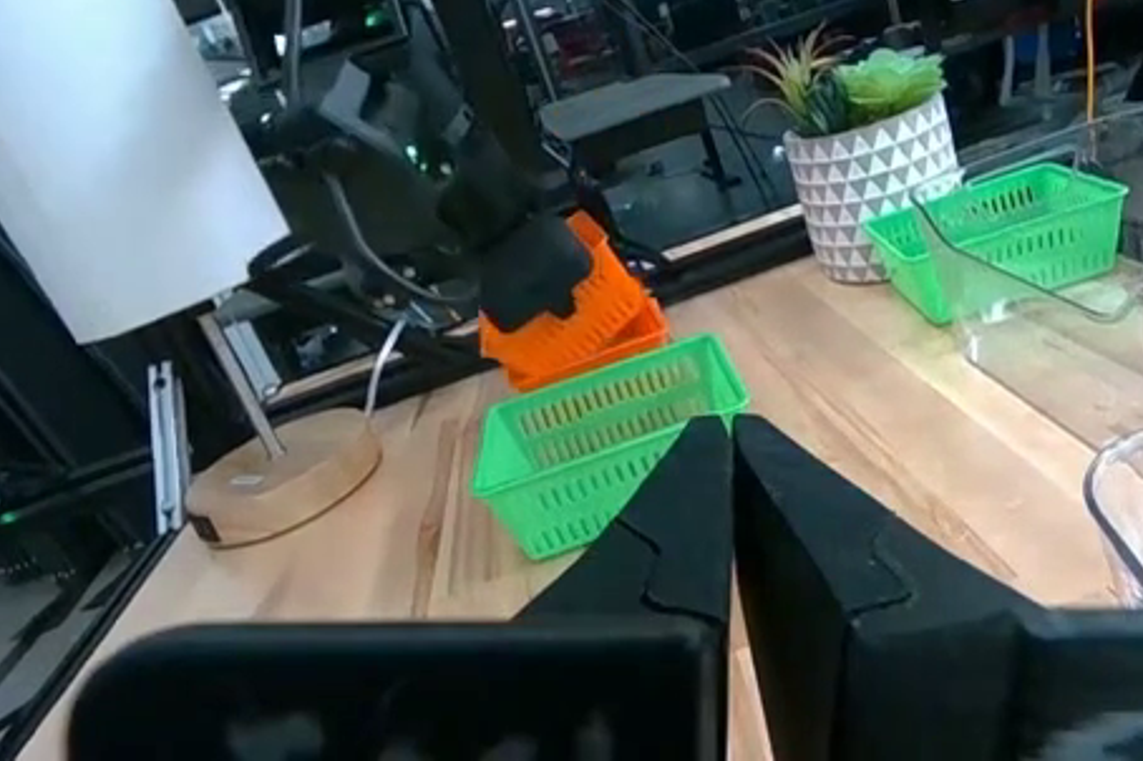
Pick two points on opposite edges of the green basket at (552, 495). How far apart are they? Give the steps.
Actual span ≈ 14.5 cm
Edges: (480, 495), (746, 403)
Apparent span = √((746 − 480)² + (495 − 403)²) = 281 px
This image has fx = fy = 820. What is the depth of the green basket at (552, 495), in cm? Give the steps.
Distance from the camera = focal length × actual span / apparent span = 820 × 14.5 / 281 = 42.3 cm
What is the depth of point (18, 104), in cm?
48.9
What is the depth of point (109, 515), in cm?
75.9
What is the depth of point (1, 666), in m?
2.518
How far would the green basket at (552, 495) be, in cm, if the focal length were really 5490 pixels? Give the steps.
Distance from the camera = focal length × actual span / apparent span = 5490 × 14.5 / 281 = 283.3 cm
